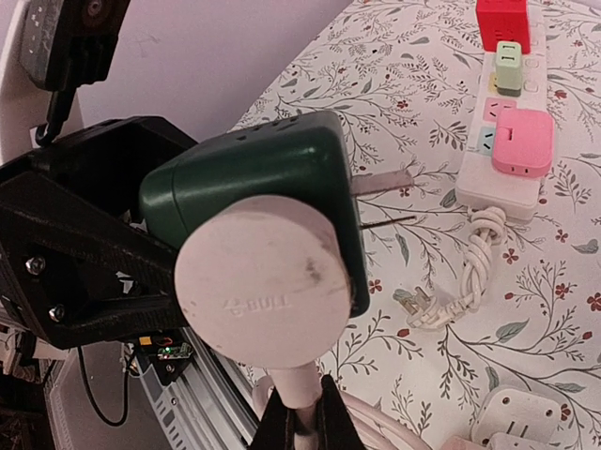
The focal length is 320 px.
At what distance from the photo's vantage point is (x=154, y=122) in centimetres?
14.0

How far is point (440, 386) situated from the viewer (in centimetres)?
23.0

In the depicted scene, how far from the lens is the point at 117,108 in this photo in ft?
1.470

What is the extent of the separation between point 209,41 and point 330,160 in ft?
1.763

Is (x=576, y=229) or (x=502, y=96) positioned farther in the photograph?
(x=502, y=96)

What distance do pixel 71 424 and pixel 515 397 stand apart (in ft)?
2.536

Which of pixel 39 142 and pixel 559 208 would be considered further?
pixel 559 208

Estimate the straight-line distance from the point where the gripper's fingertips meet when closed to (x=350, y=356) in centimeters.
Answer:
20.8

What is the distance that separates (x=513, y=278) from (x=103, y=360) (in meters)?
0.628

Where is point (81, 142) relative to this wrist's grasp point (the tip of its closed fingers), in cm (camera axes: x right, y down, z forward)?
(-9.0, -8.6, 1.2)

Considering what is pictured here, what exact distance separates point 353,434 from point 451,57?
1.471 ft

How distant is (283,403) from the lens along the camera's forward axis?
0.242 ft

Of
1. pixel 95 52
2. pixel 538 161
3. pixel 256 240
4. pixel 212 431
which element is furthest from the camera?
pixel 212 431

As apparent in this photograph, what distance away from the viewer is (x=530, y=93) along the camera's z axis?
0.835 ft

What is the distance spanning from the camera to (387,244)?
31.1cm

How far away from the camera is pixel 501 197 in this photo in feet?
0.782

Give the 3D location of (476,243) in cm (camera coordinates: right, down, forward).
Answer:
(14.5, 1.6, 24.0)

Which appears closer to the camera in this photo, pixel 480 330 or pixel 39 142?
pixel 39 142

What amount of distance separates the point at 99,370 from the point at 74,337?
53.2cm

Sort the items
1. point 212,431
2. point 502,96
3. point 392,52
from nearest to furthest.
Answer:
point 502,96 → point 212,431 → point 392,52

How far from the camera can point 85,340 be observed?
0.092 m

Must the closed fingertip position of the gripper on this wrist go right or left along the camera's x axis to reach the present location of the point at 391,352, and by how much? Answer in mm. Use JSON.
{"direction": "right", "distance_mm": 79}

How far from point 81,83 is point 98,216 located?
58 mm

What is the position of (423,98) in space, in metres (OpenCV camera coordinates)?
(0.152, -0.155, 0.358)

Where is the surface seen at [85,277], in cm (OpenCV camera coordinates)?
(-8.6, 2.1, 10.7)

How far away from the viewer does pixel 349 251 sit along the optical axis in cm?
7.7

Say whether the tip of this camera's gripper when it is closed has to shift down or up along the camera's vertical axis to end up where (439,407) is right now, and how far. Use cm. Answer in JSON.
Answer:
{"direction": "down", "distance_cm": 10.3}
